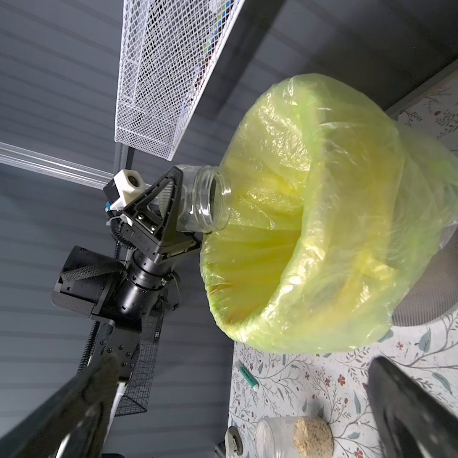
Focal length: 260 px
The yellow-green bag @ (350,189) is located 13.2cm from the end effector's fingertips.
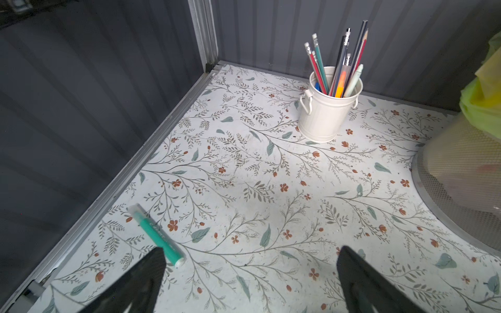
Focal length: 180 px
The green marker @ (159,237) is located 24.7cm from the end effector's fingertips.
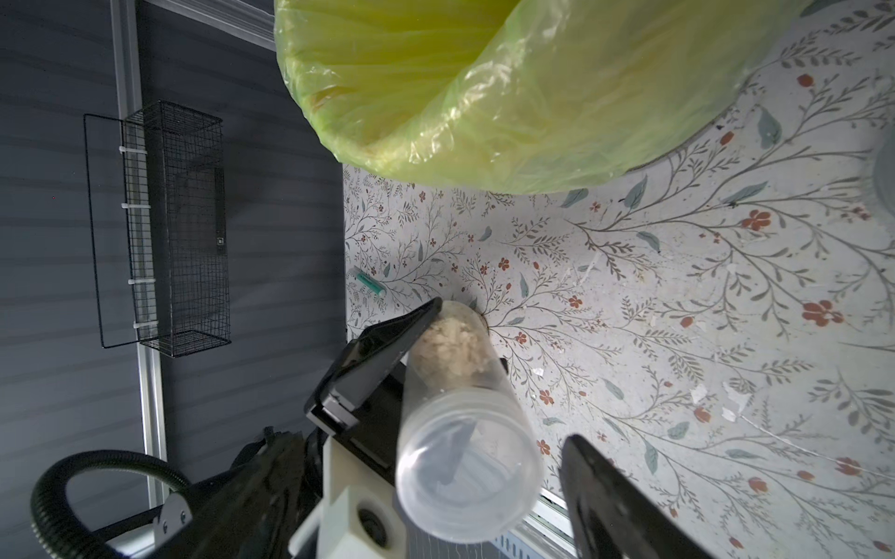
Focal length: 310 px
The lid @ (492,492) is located 3.1cm from the end effector's fingertips.
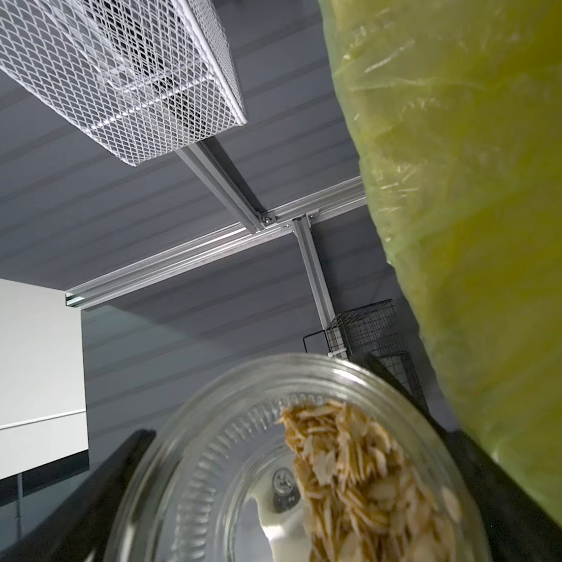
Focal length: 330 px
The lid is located 3.4cm from the end effector's fingertips.
